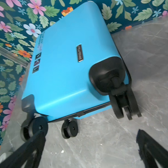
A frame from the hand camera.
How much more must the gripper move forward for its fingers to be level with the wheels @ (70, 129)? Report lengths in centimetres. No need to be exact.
18 centimetres
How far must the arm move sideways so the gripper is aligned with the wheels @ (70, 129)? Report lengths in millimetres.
Left by 71 millimetres
